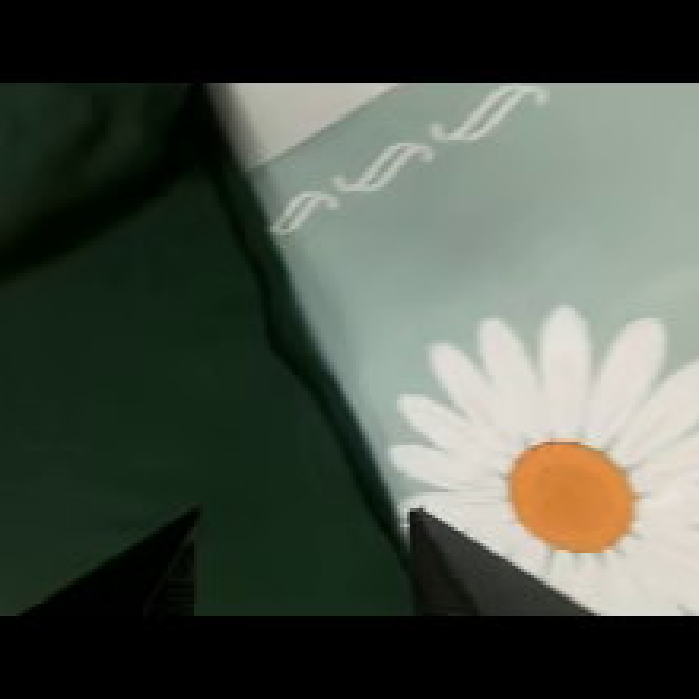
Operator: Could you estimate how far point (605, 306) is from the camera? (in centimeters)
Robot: 22.1 centimeters
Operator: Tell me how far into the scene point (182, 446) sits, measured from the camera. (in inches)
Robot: 12.2 inches
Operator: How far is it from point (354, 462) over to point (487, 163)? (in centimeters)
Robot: 11.7 centimeters
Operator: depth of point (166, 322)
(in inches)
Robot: 11.6 inches
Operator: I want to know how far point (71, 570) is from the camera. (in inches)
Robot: 14.6 inches
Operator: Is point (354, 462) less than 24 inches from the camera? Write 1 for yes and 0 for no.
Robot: 1
